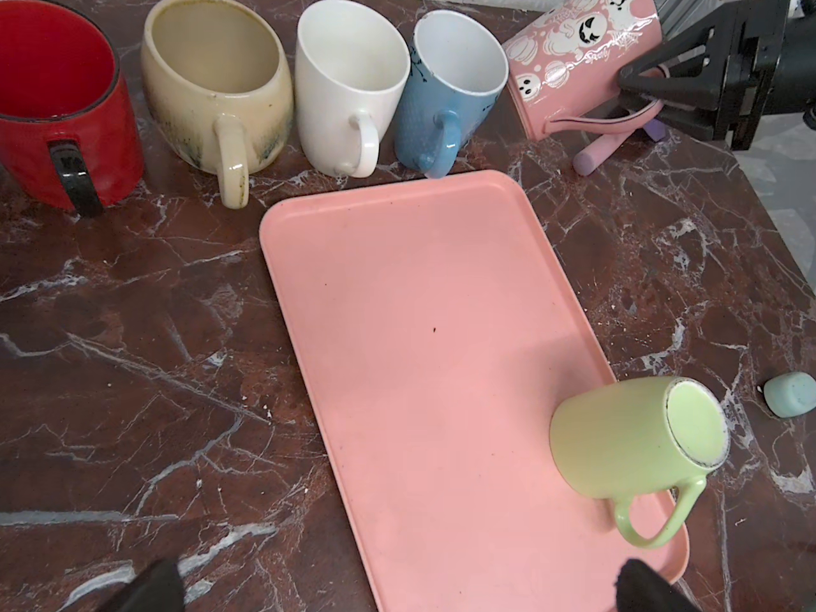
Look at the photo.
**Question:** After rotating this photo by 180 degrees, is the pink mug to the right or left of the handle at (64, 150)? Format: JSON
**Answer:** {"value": "left"}

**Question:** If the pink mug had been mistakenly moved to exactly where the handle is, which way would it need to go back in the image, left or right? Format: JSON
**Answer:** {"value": "right"}

